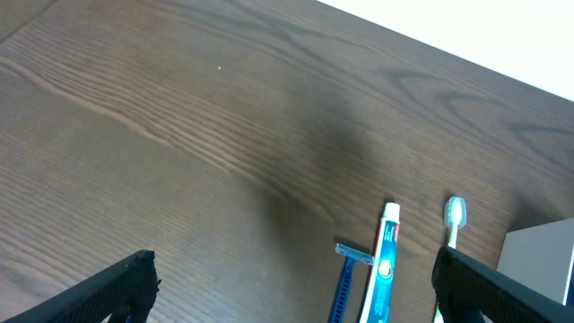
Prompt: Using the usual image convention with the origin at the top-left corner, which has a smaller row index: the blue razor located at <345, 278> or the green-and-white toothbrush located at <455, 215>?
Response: the green-and-white toothbrush

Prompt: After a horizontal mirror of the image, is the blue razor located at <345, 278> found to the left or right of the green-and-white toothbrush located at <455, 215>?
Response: right

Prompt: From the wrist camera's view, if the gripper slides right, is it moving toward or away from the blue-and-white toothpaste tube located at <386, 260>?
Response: toward

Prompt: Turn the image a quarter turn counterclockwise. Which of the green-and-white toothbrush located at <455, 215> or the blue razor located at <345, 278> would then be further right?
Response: the blue razor

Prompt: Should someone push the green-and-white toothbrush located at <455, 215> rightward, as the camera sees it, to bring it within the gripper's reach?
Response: no

